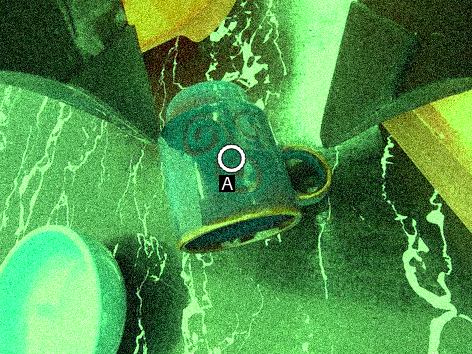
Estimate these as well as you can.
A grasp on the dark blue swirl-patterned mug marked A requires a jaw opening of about 7.7 centimeters.
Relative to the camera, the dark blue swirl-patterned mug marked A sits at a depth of 12.5 centimeters.
